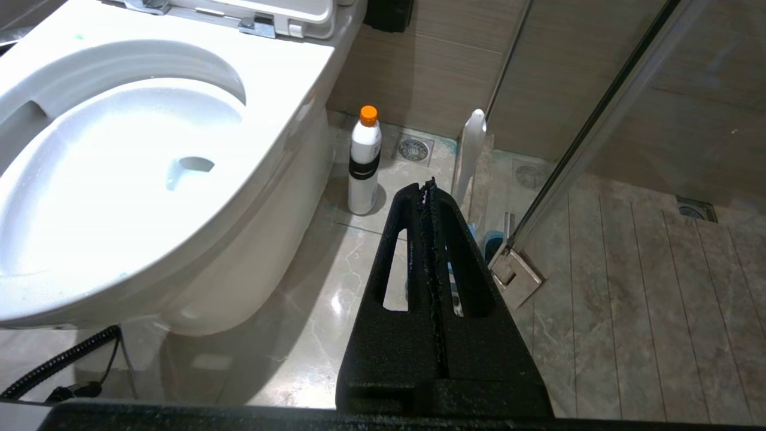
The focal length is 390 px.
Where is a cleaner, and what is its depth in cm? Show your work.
Location: (365, 160)
Edge pixels: (348, 159), (379, 161)
Span in pixels = sqrt((379 - 348)**2 + (161 - 159)**2) = 31 px
Actual span ~ 6.3 cm
Distance from the camera = focal length * actual span / span in pixels = 390 * 6.3 / 31 = 79.3 cm
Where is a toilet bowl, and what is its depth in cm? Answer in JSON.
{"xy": [113, 173], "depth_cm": 57.7}
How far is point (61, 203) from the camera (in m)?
0.508
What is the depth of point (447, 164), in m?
1.002
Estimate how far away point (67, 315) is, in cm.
34.4
